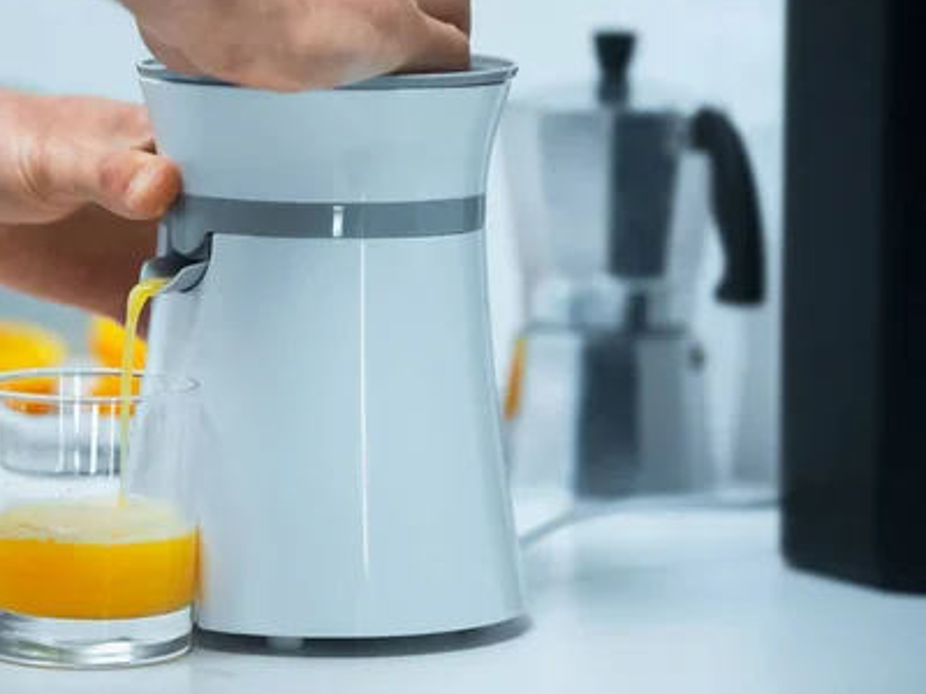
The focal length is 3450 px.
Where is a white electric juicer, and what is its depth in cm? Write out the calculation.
Position in the image: (339, 350)
Edges: (311, 91), (366, 637)
Apparent size = √((366 − 311)² + (637 − 91)²) = 549 px
Real size ≈ 19.4 cm
Distance from the camera = focal length × real size ÷ apparent size = 3450 × 19.4 ÷ 549 = 121.9 cm
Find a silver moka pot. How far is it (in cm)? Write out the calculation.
Position in the image: (621, 278)
Edges: (607, 496), (635, 38)
Apparent size = √((635 − 607)² + (496 − 38)²) = 459 px
Real size ≈ 22.1 cm
Distance from the camera = focal length × real size ÷ apparent size = 3450 × 22.1 ÷ 459 = 166.1 cm
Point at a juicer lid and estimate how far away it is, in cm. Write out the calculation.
Position in the image: (436, 79)
Edges: (140, 75), (515, 70)
Apparent size = √((515 − 140)² + (75 − 70)²) = 375 px
Real size ≈ 13.3 cm
Distance from the camera = focal length × real size ÷ apparent size = 3450 × 13.3 ÷ 375 = 122.4 cm
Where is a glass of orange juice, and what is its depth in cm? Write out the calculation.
Position in the image: (84, 517)
Edges: (84, 371), (84, 667)
Apparent size = 667 − 371 = 296 px
Real size ≈ 10.4 cm
Distance from the camera = focal length × real size ÷ apparent size = 3450 × 10.4 ÷ 296 = 121.2 cm
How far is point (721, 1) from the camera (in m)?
1.71
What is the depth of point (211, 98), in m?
1.21
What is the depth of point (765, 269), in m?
1.68
